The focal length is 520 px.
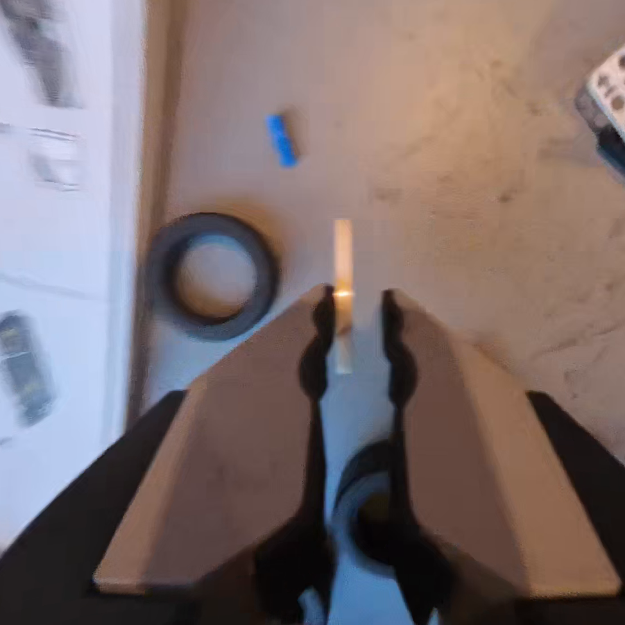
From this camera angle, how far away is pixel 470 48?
16.6 centimetres

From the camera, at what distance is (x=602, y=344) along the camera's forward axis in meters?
0.173

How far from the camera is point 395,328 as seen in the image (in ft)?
0.401

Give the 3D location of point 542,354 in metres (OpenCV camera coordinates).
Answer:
(0.083, 0.015, 0.176)

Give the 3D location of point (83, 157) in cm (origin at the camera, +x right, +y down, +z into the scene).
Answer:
(-6.9, -4.7, 16.9)

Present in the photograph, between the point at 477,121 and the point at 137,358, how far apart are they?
14.5 centimetres

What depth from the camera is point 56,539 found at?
0.071 m

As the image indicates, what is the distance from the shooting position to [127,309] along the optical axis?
179mm

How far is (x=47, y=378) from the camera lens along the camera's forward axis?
190 millimetres

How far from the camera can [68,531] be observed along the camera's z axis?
0.236 ft

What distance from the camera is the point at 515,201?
17.0 centimetres

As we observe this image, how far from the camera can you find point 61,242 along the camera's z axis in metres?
0.178

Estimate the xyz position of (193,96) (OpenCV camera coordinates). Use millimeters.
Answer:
(-38, -71, 182)
